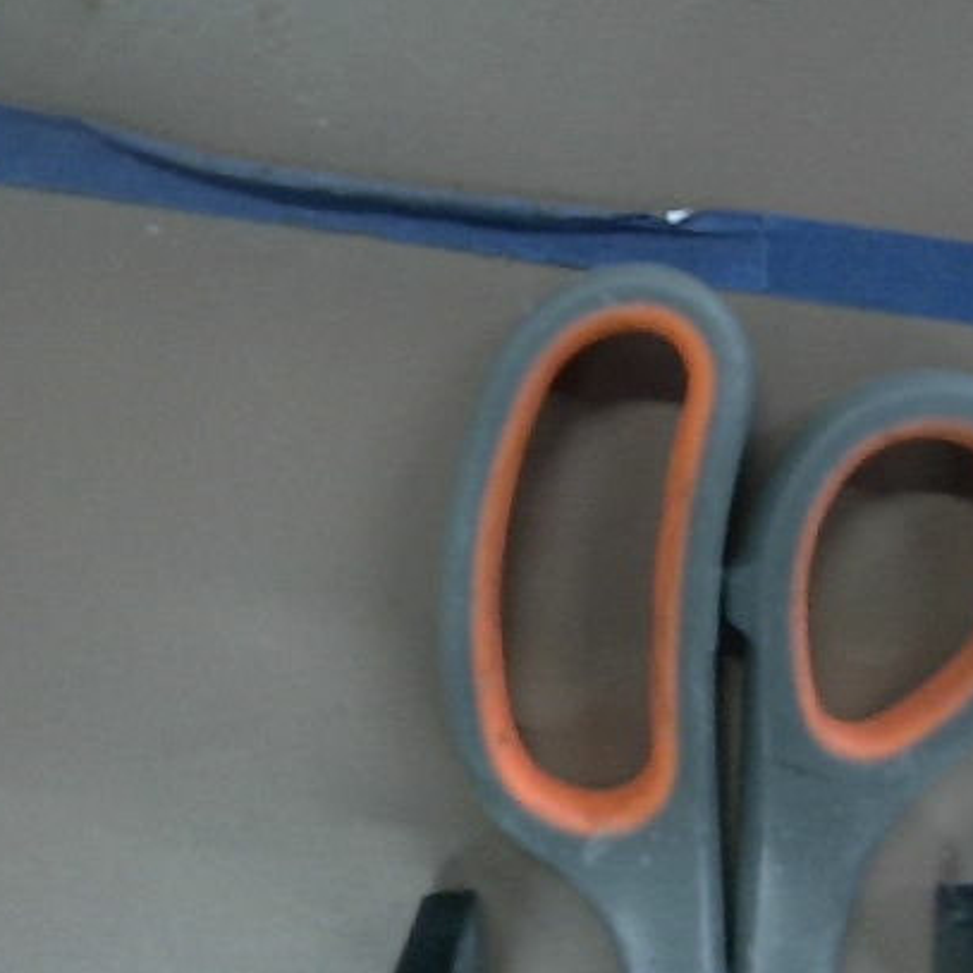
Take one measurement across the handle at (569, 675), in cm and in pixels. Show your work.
True size: about 3.4 cm
Edges: (445, 670), (713, 682)
Size in the image = sqrt((713 - 445)^2 + (682 - 670)^2) = 268 px
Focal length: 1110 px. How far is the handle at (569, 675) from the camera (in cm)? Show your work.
Distance = focal length * true size / size in the image = 1110 * 3.4 / 268 = 14.1 cm
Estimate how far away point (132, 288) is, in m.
0.137
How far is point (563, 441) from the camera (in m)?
0.140
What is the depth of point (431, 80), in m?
0.134
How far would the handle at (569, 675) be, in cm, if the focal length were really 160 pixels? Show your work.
Distance = focal length * true size / size in the image = 160 * 3.4 / 268 = 2.0 cm
